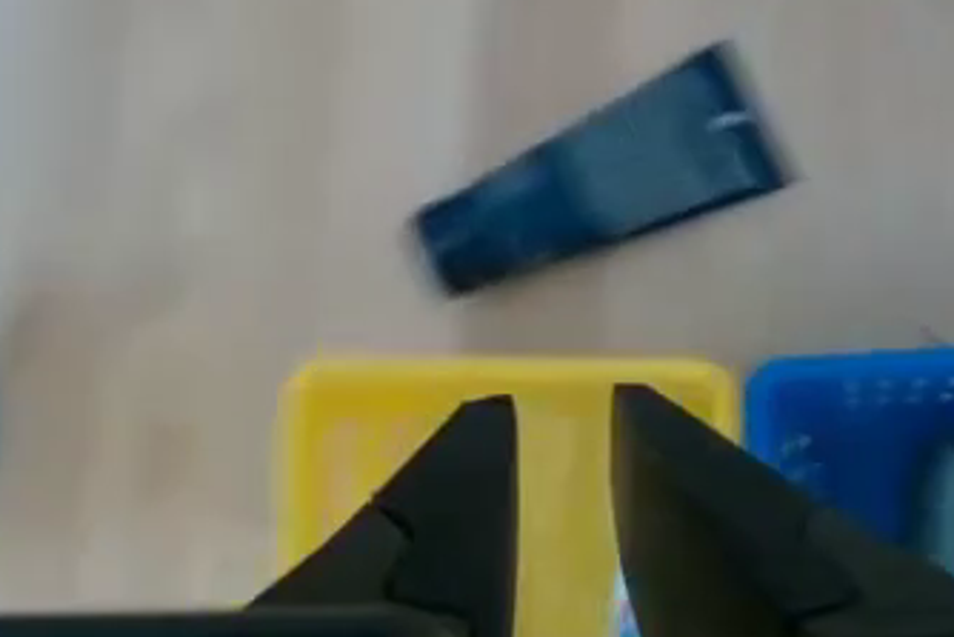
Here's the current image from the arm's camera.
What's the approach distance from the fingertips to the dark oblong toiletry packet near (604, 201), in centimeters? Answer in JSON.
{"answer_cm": 14.9}

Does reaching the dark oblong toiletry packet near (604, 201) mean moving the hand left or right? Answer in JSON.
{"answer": "right"}

